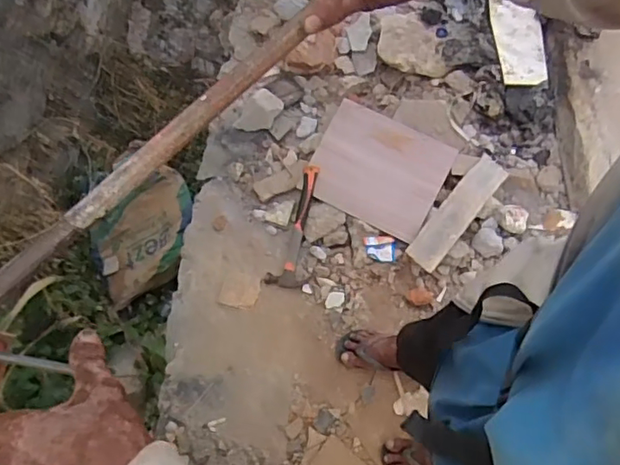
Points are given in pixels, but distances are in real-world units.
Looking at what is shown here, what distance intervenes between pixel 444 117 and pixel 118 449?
1.389 meters

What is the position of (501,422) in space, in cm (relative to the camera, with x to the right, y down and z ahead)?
(11.7, 11.6, 34.6)

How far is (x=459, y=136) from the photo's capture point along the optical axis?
1.551 m

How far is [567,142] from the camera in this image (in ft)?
4.943

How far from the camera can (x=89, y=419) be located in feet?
1.168

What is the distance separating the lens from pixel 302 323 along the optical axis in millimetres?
1475

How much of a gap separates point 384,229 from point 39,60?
1.194 metres

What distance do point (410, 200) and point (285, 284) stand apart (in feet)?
1.320

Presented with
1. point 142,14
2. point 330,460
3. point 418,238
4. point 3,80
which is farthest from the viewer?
point 142,14

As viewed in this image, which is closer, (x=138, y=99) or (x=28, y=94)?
(x=28, y=94)

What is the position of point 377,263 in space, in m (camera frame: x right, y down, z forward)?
(0.180, 0.082, 1.511)

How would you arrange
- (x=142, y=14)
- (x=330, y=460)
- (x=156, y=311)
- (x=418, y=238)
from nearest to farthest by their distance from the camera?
(x=330, y=460) < (x=418, y=238) < (x=156, y=311) < (x=142, y=14)

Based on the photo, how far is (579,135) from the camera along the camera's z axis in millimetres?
1423

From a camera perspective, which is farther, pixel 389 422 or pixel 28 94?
pixel 28 94

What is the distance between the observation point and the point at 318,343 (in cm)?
145.9

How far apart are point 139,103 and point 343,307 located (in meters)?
1.153

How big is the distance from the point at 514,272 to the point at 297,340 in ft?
3.055

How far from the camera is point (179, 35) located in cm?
235.5

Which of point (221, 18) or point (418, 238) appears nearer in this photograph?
point (418, 238)

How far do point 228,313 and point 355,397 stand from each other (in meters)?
0.386

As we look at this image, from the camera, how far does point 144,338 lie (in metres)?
1.915

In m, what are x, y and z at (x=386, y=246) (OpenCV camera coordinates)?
(0.204, 0.038, 1.513)

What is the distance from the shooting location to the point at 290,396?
4.594 ft
